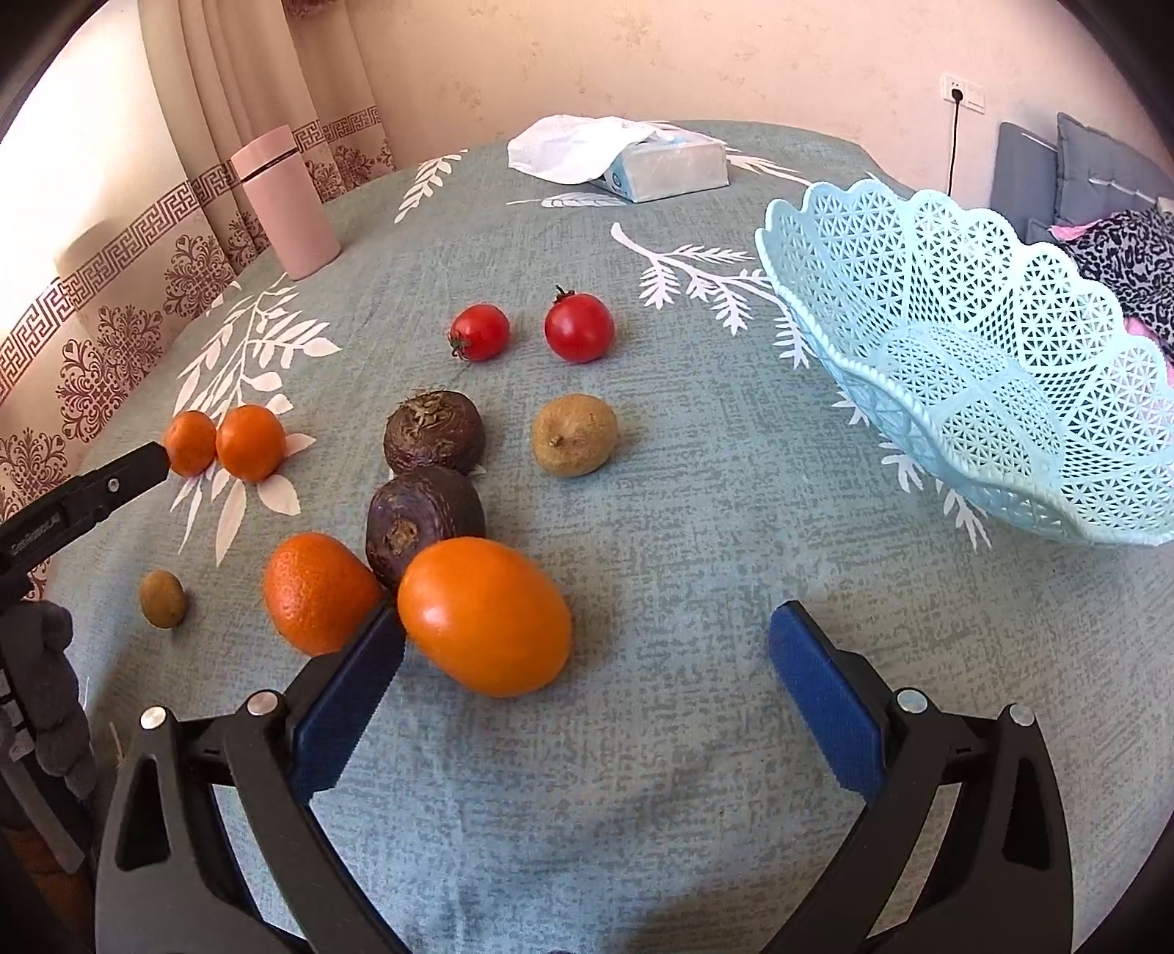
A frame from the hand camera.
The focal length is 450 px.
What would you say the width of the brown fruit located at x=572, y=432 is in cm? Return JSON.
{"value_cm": 2.7}
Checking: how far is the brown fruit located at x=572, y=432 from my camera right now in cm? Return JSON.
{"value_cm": 13.8}
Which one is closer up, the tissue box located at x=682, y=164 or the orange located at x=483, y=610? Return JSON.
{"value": "orange"}
